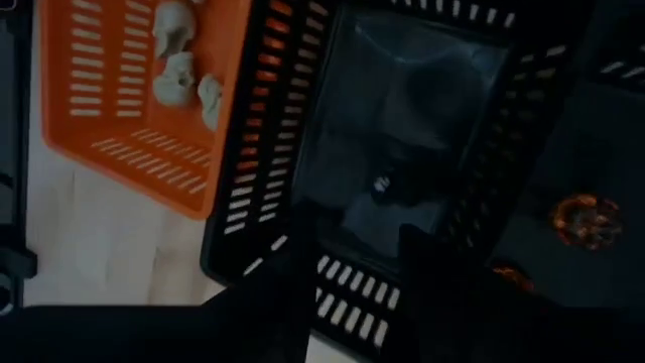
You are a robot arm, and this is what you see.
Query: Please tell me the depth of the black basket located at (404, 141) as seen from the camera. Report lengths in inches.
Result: 6
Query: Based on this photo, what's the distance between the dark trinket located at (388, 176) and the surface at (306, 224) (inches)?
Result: 2
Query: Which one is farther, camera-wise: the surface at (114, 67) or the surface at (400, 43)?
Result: surface at (114, 67)
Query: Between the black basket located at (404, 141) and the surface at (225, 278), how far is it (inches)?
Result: 4
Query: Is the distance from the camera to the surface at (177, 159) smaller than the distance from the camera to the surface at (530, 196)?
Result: No
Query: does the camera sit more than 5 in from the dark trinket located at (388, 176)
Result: Yes
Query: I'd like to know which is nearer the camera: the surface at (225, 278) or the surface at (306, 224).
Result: surface at (225, 278)
